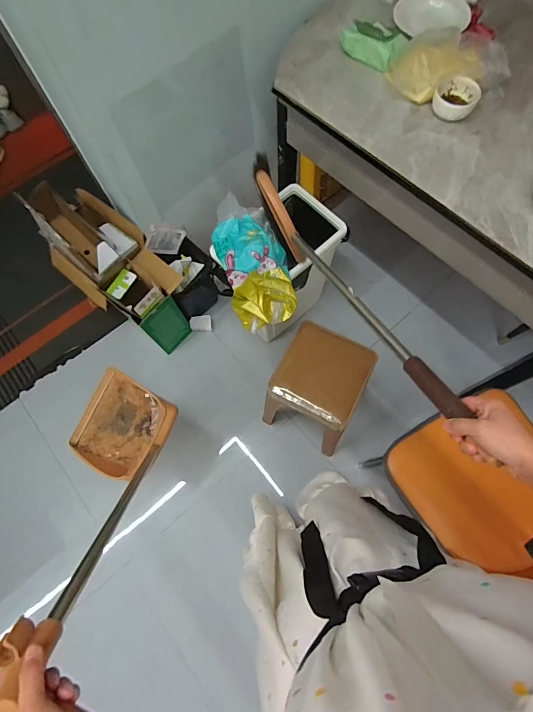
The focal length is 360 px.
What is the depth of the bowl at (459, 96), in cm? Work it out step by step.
Edges: (432, 99), (480, 99)
True size ≈ 12.1 cm
Size in pixels = 480 − 432 = 48 px
Distance = focal length × true size / size in pixels = 360 × 12.1 / 48 = 90.8 cm
